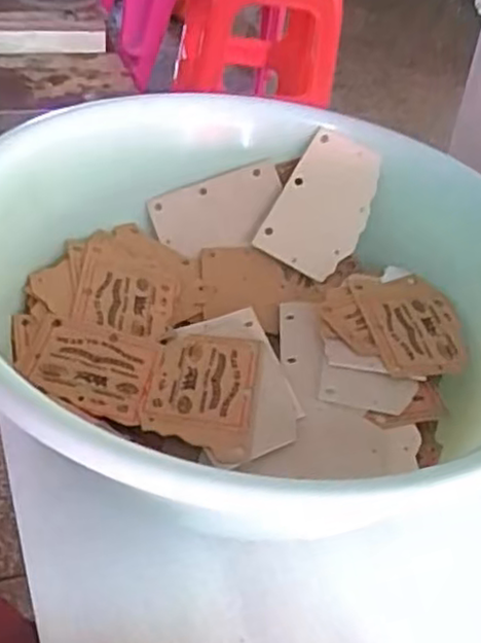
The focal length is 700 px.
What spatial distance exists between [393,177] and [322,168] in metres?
0.044

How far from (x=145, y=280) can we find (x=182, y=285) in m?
0.023

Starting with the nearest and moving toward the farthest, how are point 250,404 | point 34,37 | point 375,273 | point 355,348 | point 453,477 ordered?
point 453,477
point 250,404
point 355,348
point 375,273
point 34,37

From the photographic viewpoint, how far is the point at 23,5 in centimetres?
197.5

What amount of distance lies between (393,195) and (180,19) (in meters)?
2.030

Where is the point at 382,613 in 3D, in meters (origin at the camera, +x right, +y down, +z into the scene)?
(0.062, 0.126, 0.296)

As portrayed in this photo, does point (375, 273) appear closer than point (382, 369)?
No

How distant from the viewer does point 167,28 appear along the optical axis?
90.98 inches

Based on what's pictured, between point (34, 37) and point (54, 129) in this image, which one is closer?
point (54, 129)

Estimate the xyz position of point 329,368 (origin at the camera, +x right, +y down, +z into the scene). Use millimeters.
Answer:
(46, 25, 367)

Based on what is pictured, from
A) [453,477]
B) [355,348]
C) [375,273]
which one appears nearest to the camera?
[453,477]

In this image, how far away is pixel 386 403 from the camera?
35.5 centimetres

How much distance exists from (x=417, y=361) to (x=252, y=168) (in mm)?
170

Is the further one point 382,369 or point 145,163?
point 145,163

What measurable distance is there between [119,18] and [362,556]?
89.24 inches

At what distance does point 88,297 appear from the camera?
0.381 m

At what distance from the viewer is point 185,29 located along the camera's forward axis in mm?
2203

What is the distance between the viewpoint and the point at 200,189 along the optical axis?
454 mm

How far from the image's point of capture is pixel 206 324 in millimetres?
395

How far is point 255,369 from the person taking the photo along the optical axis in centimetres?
36.0

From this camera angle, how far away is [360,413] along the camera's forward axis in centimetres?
35.0

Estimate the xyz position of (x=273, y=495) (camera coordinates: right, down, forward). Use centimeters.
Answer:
(1.1, 5.7, 22.4)

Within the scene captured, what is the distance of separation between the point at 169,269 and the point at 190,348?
75mm
